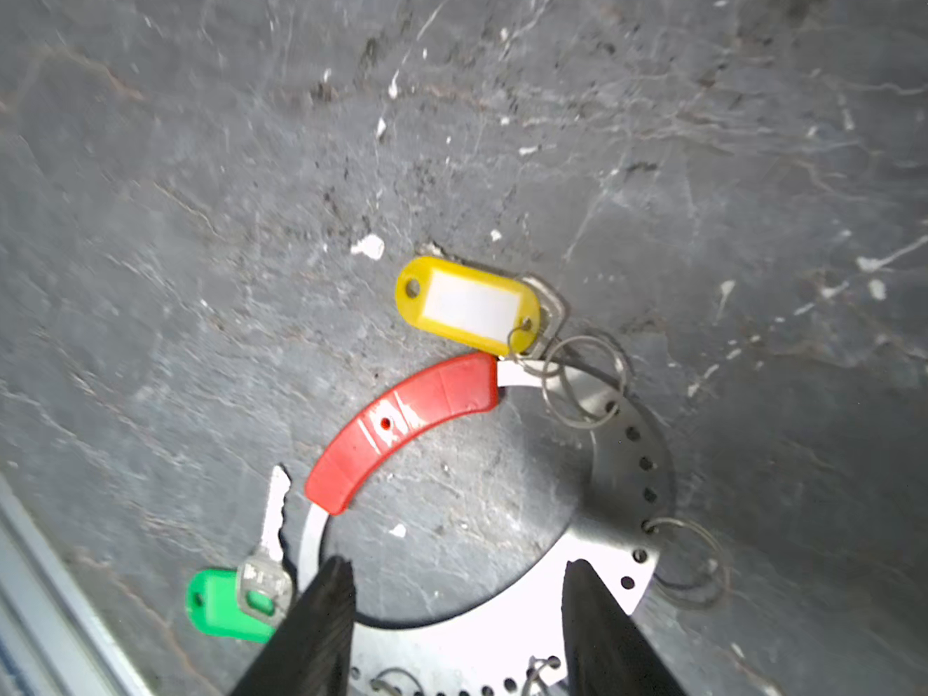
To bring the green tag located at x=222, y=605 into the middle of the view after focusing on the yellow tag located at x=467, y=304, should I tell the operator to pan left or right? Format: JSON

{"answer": "left"}

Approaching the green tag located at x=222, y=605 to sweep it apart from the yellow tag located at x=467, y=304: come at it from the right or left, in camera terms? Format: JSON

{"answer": "right"}

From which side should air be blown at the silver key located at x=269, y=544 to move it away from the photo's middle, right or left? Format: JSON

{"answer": "right"}

